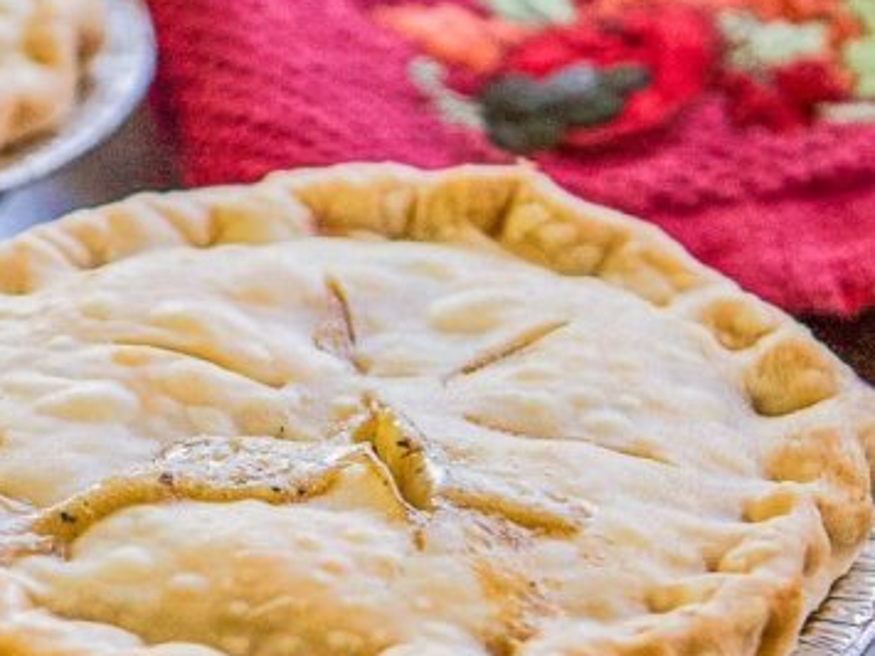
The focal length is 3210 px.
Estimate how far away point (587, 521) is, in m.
0.586
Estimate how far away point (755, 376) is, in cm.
63.9
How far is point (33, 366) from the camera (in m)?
0.628
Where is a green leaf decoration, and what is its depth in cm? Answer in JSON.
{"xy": [555, 102], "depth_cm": 78.5}
